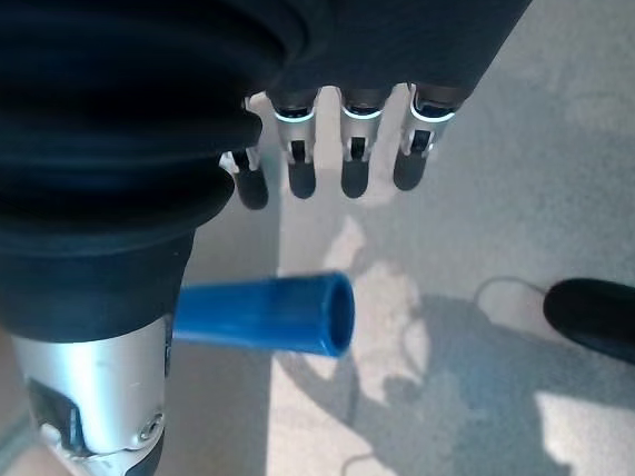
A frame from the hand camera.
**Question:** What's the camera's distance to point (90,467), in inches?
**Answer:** 4.3 inches

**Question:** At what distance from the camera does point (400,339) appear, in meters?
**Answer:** 0.403 meters

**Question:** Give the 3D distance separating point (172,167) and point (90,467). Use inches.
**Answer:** 4.4 inches

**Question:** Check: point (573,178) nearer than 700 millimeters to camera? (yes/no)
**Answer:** yes

